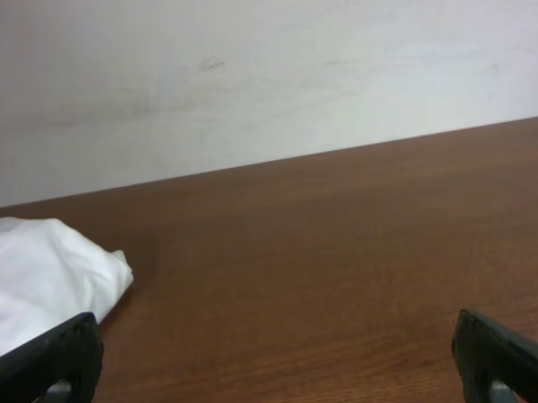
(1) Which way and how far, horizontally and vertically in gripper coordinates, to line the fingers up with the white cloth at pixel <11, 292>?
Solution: The in-plane displacement from the gripper axis to the white cloth at pixel <11, 292> amounts to 22.2 cm left and 12.5 cm down.
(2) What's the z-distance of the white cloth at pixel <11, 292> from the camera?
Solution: Relative to the camera, the white cloth at pixel <11, 292> sits at a depth of 29.7 cm.
